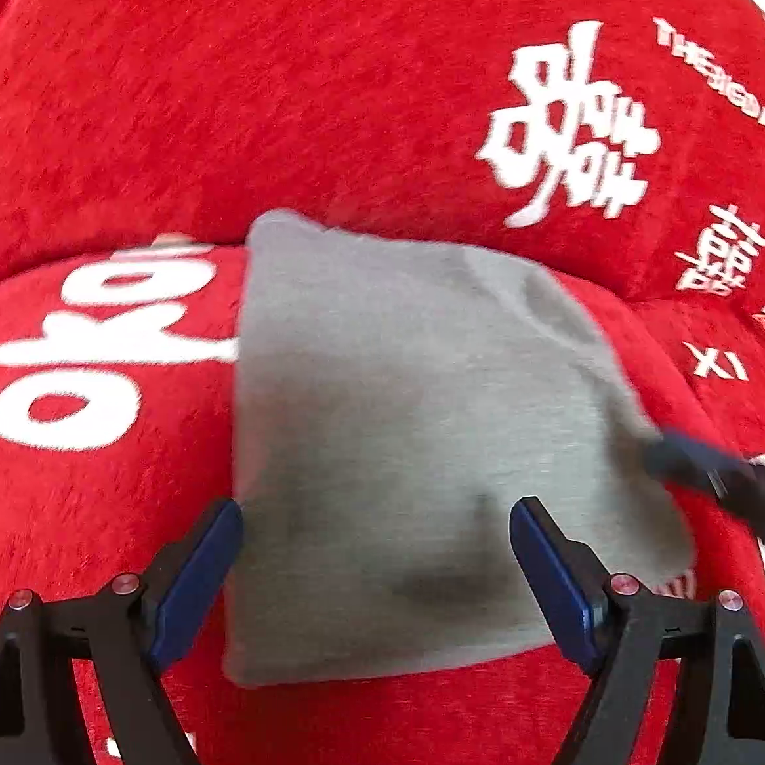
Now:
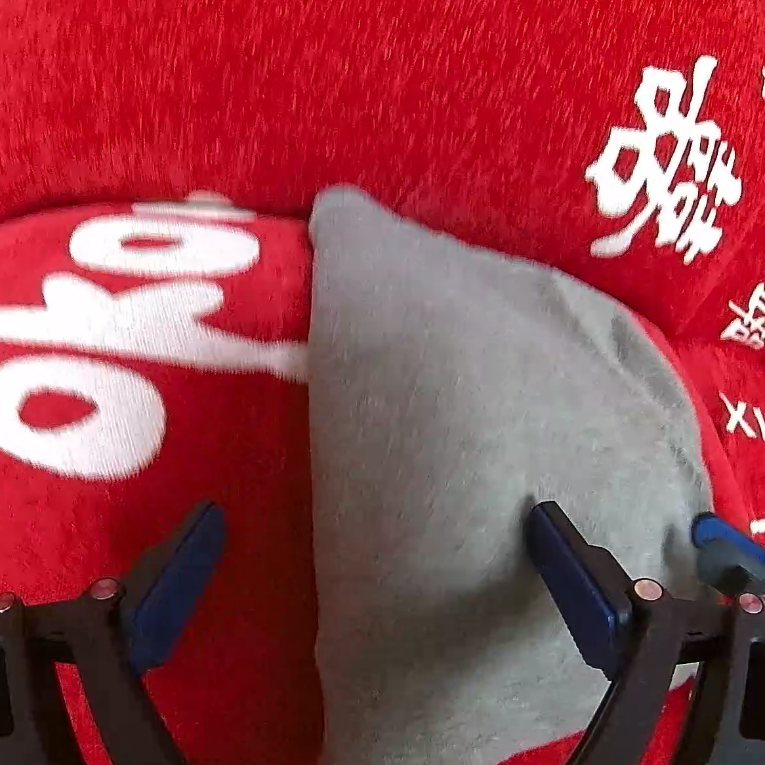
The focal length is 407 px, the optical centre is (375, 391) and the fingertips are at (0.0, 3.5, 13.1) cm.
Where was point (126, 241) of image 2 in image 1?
[107, 281]
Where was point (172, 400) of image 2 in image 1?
[146, 389]
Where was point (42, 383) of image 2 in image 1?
[46, 391]
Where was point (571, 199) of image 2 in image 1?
[473, 181]
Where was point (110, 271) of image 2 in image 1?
[95, 304]
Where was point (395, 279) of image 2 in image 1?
[319, 281]
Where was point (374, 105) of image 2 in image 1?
[283, 139]
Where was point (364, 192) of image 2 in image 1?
[291, 212]
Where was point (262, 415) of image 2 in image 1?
[217, 392]
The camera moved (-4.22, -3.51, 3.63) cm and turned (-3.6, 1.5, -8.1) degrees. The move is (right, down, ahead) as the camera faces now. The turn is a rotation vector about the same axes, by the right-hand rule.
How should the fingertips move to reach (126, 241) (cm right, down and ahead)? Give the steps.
Match in image 1: (107, 281)
Lens distortion: too large to triangulate
Depth by eye ≈ 21.0 cm
Right of the camera ≈ -15.8 cm
Down from the camera ≈ -9.5 cm
From the fingertips = (right, down, depth) - fingertips = (-15.8, -9.5, 21.0) - (0.0, 3.5, 13.1) = (-15.8, -13.0, 7.9) cm
Between the fingers? no
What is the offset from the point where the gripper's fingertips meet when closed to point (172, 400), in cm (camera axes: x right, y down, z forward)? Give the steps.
Match in image 1: (146, 389)
Lens distortion: too large to triangulate
Depth by eye ≈ 15.5 cm
Right of the camera ≈ -8.5 cm
Down from the camera ≈ 0.4 cm
From the fingertips = (right, down, depth) - fingertips = (-8.5, 0.4, 15.5) - (0.0, 3.5, 13.1) = (-8.5, -3.1, 2.4) cm
Between the fingers? no
